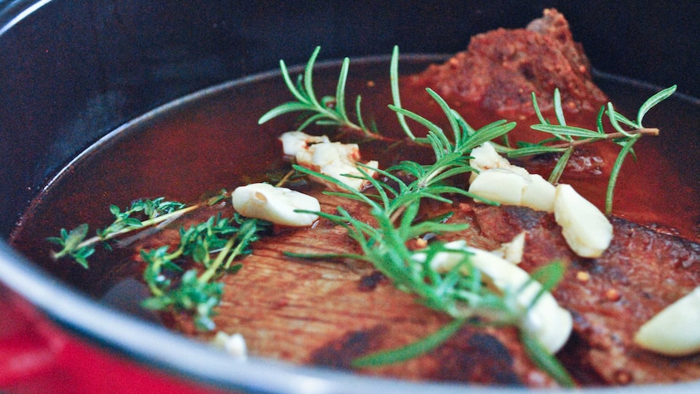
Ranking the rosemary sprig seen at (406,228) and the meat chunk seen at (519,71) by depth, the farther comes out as the meat chunk.
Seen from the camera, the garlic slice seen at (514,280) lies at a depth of 0.231 m.
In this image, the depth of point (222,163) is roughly 0.323 m.
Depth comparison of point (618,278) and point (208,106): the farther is point (208,106).
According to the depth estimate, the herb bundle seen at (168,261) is 0.259 m from the camera.
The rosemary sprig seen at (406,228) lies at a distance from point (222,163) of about 0.101 m.
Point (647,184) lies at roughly 0.314 m from the camera.
